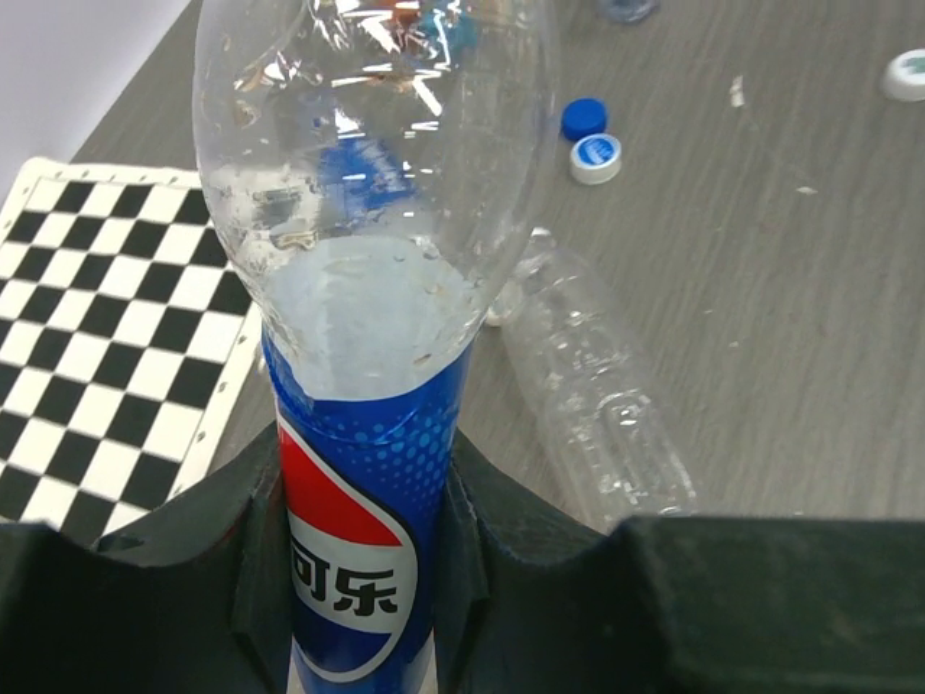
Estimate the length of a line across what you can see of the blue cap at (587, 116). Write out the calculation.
Physical size ~ 3.0 cm
Edge pixels: (563, 124), (606, 110)
Size in pixels = sqrt((606 - 563)**2 + (124 - 110)**2) = 45 px
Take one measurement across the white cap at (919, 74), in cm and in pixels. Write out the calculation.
Physical size ~ 3.1 cm
Edge pixels: (919, 49), (919, 100)
Size in pixels = 100 - 49 = 51 px
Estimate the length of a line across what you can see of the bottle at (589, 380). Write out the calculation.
Physical size ~ 6.0 cm
Edge pixels: (529, 405), (643, 359)
Size in pixels = sqrt((643 - 529)**2 + (405 - 359)**2) = 123 px
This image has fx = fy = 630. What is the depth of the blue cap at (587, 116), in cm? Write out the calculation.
Distance = focal length * physical size / size in pixels = 630 * 3.0 / 45 = 42.0 cm
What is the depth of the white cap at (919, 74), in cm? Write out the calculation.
Distance = focal length * physical size / size in pixels = 630 * 3.1 / 51 = 38.3 cm
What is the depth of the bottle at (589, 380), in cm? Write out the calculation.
Distance = focal length * physical size / size in pixels = 630 * 6.0 / 123 = 30.7 cm
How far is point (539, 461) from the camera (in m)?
0.34
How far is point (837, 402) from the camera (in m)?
0.31
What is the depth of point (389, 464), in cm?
9.0
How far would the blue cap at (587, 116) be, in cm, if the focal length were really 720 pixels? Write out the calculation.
Distance = focal length * physical size / size in pixels = 720 * 3.0 / 45 = 48.0 cm
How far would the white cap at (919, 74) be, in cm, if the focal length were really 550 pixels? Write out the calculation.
Distance = focal length * physical size / size in pixels = 550 * 3.1 / 51 = 33.4 cm
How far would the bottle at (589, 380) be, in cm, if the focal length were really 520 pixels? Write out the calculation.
Distance = focal length * physical size / size in pixels = 520 * 6.0 / 123 = 25.4 cm
